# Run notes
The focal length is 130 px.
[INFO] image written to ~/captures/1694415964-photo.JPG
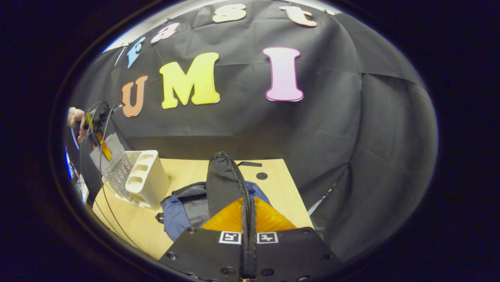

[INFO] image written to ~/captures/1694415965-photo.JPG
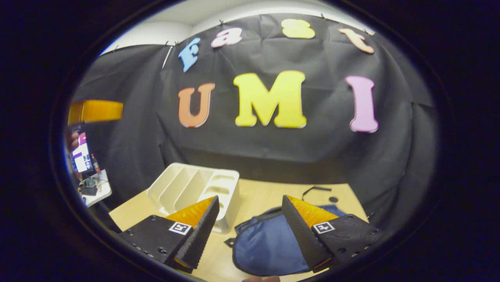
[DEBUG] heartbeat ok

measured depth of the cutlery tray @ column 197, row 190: 19 inches
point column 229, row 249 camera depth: 12 inches
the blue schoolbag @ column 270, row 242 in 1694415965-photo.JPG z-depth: 12 inches
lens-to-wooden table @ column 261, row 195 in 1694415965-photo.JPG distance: 24 inches
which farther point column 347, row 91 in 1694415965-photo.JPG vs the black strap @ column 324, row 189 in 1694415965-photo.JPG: The black strap @ column 324, row 189 in 1694415965-photo.JPG
